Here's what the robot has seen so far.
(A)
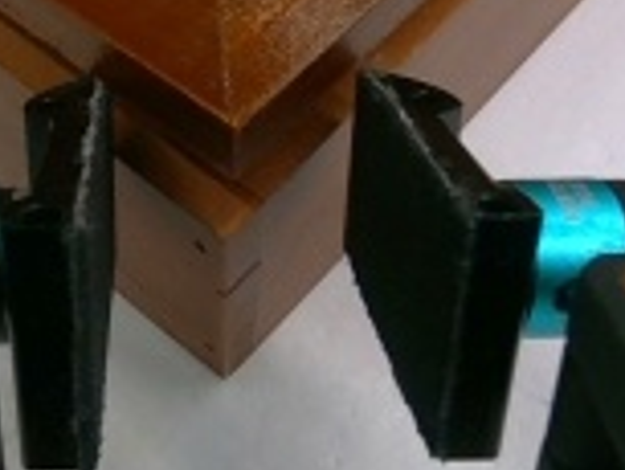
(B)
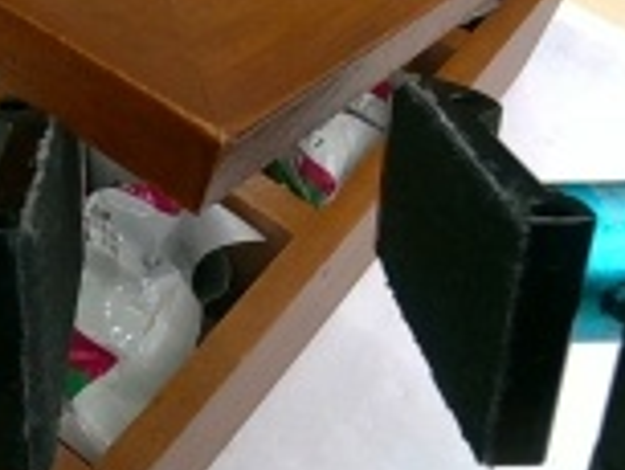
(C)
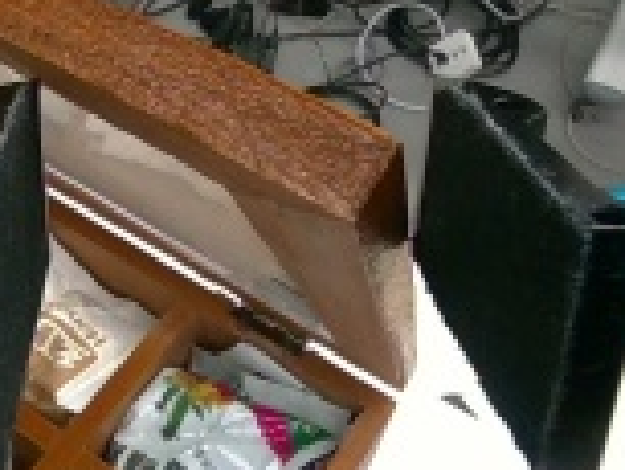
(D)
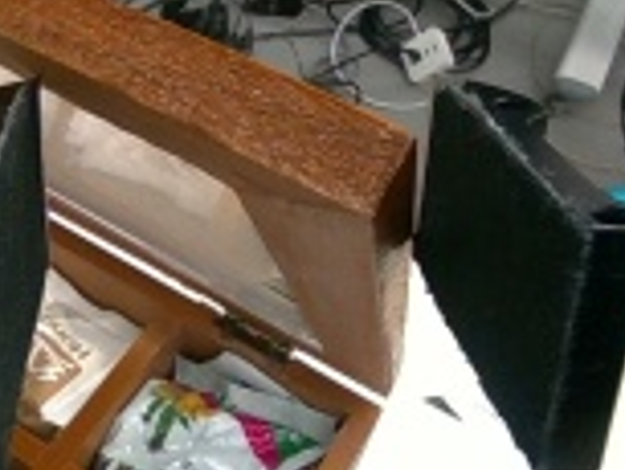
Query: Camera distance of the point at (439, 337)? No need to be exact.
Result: About 349 millimeters from the camera.
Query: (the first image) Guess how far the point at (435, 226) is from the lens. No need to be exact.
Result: I'd say 81 millimeters.
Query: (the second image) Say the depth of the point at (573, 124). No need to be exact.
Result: 267 millimeters, roughly.
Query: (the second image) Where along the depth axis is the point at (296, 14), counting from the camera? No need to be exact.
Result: Looks like 107 millimeters.
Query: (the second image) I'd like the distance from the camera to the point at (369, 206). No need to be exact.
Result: Roughly 163 millimeters.
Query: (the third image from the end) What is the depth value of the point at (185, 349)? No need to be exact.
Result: Depth: 147 millimeters.
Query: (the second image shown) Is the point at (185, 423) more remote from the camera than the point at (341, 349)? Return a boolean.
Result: False
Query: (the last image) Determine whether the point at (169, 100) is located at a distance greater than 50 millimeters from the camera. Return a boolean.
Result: True
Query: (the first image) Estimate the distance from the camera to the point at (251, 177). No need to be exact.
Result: About 95 millimeters from the camera.
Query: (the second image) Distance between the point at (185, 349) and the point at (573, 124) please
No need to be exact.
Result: It comes to 160 millimeters.
